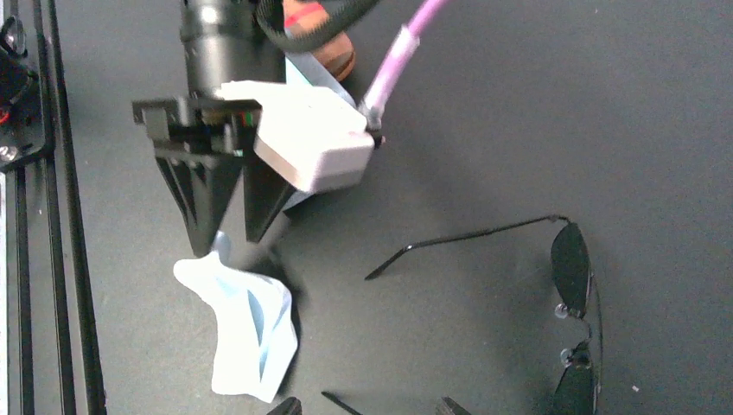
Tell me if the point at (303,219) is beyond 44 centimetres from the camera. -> no
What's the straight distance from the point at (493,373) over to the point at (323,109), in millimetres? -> 200 millimetres
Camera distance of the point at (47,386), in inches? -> 10.7 inches
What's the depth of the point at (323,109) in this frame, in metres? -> 0.167 metres
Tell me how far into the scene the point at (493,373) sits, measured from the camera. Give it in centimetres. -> 24.4 centimetres
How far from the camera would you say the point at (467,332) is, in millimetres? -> 257 millimetres
